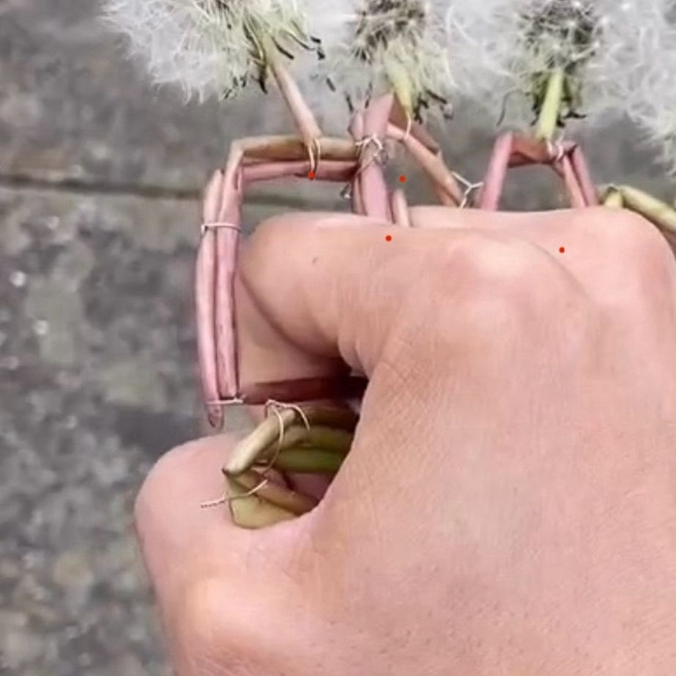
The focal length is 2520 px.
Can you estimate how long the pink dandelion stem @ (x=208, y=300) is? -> 1.7 inches end to end.
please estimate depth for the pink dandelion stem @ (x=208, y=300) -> Looks like 17.0 inches.
